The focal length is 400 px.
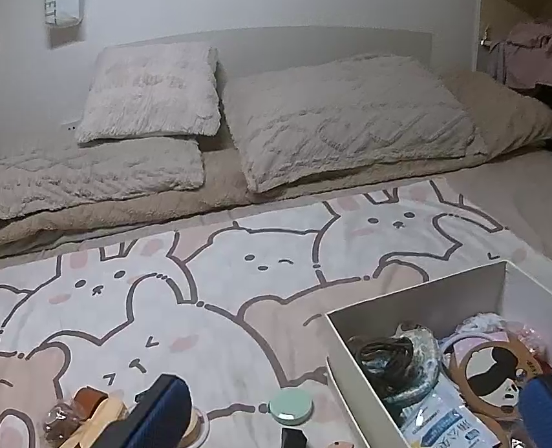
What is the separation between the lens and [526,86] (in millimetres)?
1155

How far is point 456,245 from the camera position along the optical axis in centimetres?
69.7

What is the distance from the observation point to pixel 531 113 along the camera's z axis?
1061 mm

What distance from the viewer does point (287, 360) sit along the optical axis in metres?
0.501

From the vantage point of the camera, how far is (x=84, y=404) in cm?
43.4

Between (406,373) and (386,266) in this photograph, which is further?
(386,266)

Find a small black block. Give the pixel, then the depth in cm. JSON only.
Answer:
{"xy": [294, 445], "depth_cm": 36.5}

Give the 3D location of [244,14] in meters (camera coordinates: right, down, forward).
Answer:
(-0.130, -0.675, 1.160)

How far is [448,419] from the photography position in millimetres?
289

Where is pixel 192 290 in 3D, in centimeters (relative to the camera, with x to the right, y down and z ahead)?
(-14.2, 10.8, 65.0)

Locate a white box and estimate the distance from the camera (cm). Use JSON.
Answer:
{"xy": [421, 295], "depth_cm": 43.9}

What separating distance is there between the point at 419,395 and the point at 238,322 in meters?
0.307

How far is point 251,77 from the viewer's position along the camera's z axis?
3.811 feet

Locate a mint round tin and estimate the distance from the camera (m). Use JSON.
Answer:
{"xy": [290, 407], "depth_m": 0.420}

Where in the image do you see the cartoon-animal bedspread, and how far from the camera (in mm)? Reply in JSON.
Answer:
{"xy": [202, 313], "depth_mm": 597}

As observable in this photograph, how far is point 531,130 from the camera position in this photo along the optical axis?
104.7 cm

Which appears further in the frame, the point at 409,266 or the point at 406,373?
the point at 409,266

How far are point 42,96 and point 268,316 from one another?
1.078 metres

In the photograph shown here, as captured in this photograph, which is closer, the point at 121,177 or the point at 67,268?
the point at 67,268

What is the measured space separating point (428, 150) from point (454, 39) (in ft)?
2.317

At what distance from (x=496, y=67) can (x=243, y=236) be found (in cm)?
121.2
